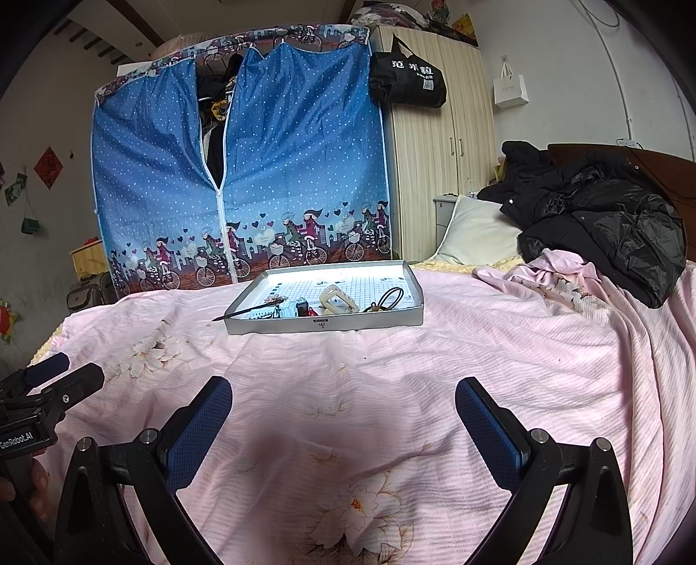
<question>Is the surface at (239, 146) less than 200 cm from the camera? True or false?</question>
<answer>True</answer>
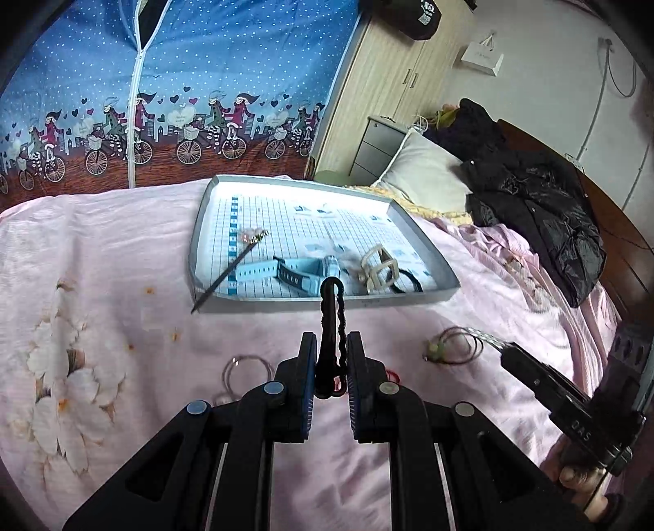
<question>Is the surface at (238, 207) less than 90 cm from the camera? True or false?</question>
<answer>True</answer>
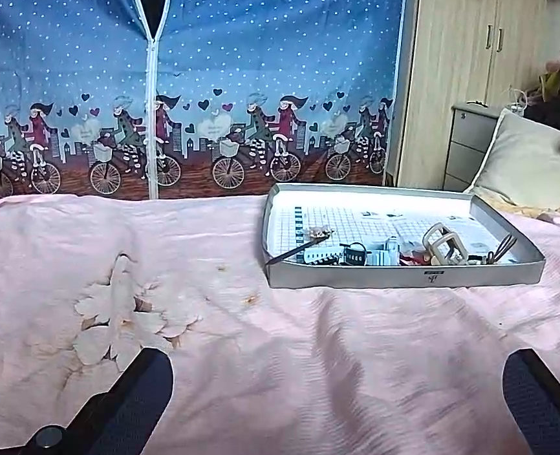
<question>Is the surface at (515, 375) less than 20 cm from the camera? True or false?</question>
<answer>True</answer>
